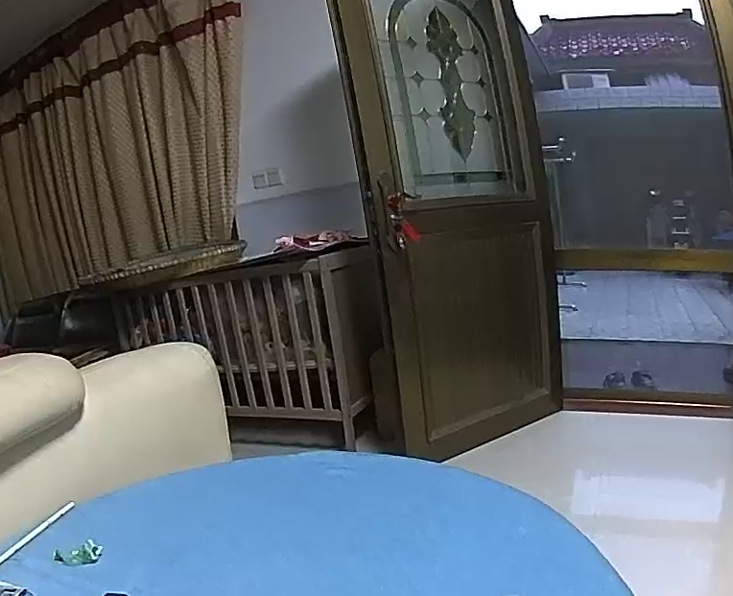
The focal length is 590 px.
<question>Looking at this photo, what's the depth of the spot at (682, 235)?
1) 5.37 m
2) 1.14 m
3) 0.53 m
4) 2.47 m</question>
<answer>4</answer>
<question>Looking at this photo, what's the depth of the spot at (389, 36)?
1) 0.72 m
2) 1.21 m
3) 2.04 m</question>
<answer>3</answer>
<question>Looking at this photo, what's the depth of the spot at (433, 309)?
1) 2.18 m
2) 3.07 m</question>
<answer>1</answer>
